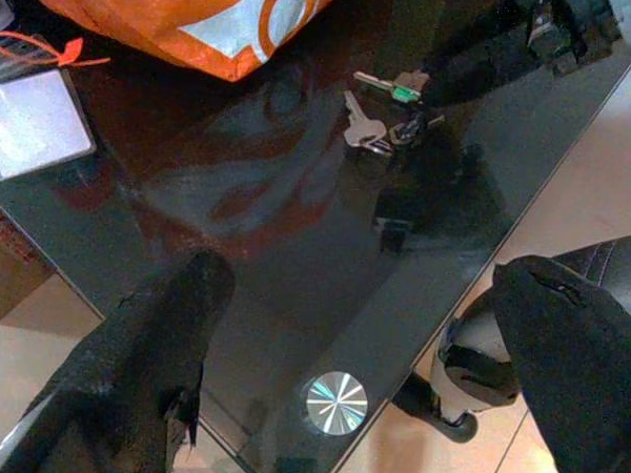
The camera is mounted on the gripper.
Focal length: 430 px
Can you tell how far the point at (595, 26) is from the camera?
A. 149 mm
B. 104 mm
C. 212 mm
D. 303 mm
C
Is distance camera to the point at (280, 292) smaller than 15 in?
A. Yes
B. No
A
